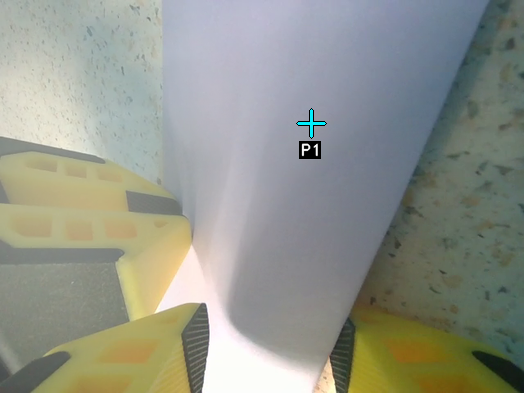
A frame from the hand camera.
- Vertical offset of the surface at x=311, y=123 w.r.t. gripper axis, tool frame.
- In the wrist camera image, the vertical offset of the surface at x=311, y=123 from the gripper's pointing line is 54 millimetres up.
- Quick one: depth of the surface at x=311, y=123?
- The depth of the surface at x=311, y=123 is 78 millimetres.
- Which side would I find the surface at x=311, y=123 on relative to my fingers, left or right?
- To center on the surface at x=311, y=123, the arm must translate right.
